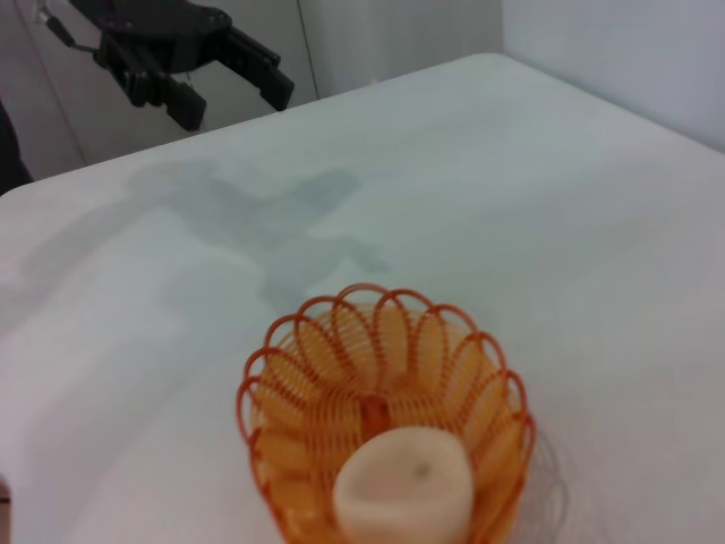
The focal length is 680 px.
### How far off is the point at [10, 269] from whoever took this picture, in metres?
0.582 metres or so.

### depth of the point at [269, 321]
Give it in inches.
The camera is 19.0 inches from the point at [269, 321].

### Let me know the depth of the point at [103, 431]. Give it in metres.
0.415 metres.

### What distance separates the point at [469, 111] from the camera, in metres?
Estimated at 0.736 metres.

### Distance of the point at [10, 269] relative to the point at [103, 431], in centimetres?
About 24.0 centimetres, straight-line.

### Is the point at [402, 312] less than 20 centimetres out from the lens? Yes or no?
no

